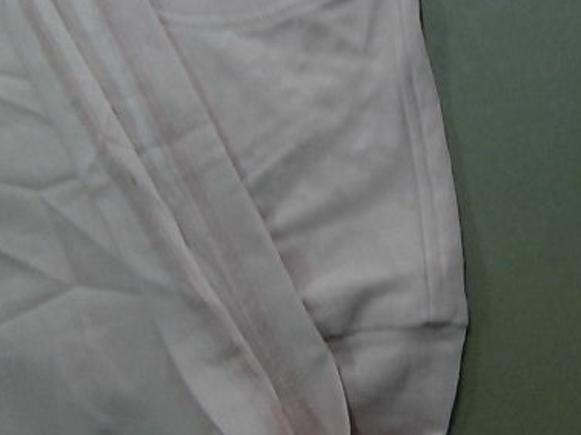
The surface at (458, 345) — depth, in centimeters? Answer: The surface at (458, 345) sits about 22.1 cm away.
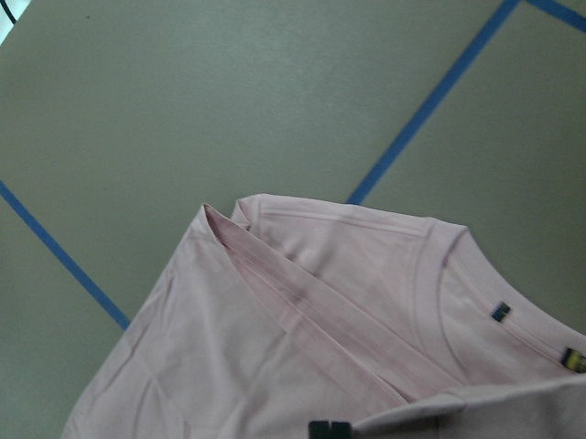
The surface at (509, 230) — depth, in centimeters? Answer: The surface at (509, 230) sits about 28.8 cm away.
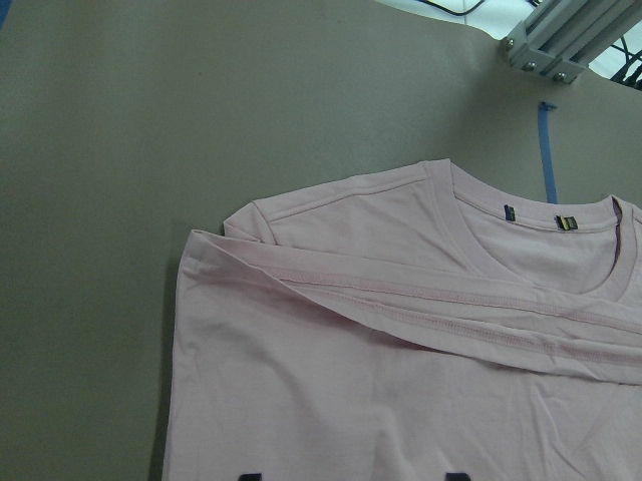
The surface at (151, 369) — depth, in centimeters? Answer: The surface at (151, 369) sits about 23.8 cm away.
